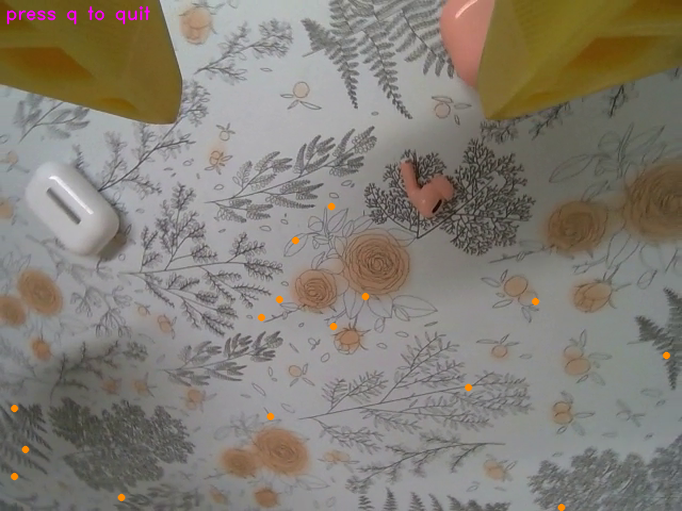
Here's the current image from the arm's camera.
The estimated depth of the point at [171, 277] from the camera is 28.0 centimeters.
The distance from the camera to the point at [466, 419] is 26.5 centimeters.
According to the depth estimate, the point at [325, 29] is 20.4 centimeters from the camera.
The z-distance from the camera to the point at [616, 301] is 21.7 centimeters.
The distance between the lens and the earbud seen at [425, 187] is 21.1 centimeters.
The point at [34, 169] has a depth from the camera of 27.6 centimeters.
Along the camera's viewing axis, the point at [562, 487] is 26.6 centimeters out.
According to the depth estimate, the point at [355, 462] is 30.1 centimeters from the camera.
